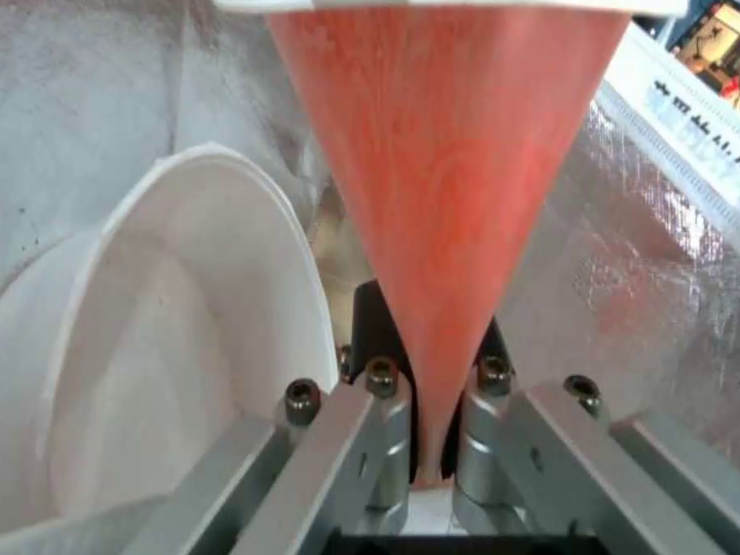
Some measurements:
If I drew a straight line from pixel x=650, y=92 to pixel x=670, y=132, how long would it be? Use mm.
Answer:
Straight line: 18 millimeters.
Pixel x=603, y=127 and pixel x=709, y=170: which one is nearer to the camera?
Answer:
pixel x=709, y=170
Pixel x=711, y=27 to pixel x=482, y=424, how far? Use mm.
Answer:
approx 1361 millimeters
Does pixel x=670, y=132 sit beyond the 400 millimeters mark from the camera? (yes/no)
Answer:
no
